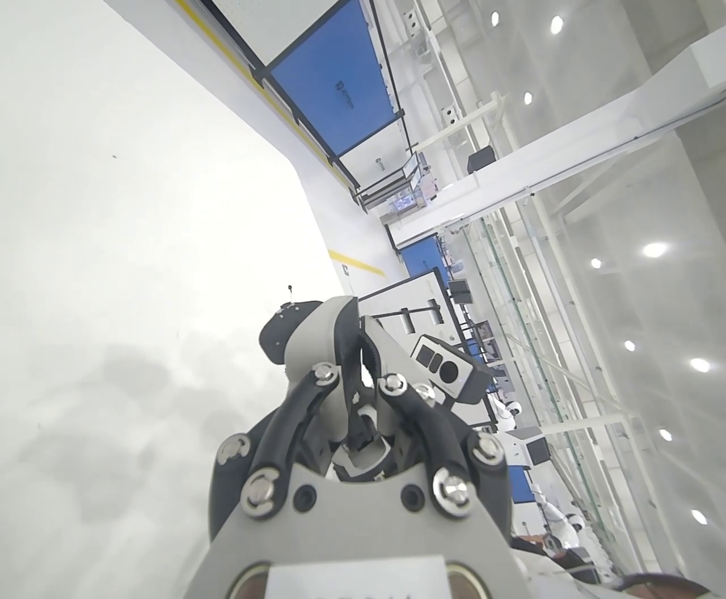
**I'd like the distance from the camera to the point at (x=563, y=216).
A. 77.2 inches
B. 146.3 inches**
B

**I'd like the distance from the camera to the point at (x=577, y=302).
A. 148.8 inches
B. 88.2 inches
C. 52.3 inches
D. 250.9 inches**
A

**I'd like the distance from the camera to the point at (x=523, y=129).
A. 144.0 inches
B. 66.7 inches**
A

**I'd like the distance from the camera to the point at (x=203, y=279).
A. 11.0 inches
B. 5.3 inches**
A

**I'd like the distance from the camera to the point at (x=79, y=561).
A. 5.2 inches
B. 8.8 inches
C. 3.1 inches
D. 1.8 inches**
A

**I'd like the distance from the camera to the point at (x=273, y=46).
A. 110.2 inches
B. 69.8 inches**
B

